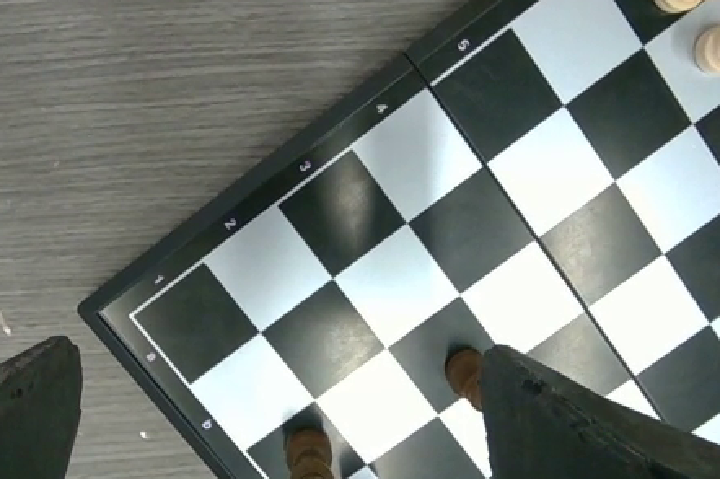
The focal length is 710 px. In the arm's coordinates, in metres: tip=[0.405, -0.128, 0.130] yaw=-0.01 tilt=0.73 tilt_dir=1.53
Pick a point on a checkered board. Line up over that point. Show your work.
Checkered board: pixel (522, 201)
Spot straight below the gripper: (275, 279)
Gap right in the picture ≈ 0.084 m
Gap up in the picture ≈ 0.027 m
Picture right, in the arm's axes = (cos(yaw), sin(yaw)) = (cos(-0.01), sin(-0.01)) = (1.000, -0.010)
Picture up, in the arm's axes = (-sin(yaw), cos(yaw)) = (0.010, 1.000)
Move = gap right × picture right + gap up × picture up = 0.084 × (1.000, -0.010) + 0.027 × (0.010, 1.000) = (0.084, 0.026) m
Target = tip + move = (0.405, -0.128) + (0.084, 0.026) = (0.489, -0.102) m
Distance to move = √(0.084² + 0.026²) = 0.088 m
Lined up before moving (within 0.02 m)? 0.088 ≥ 0.02, so no
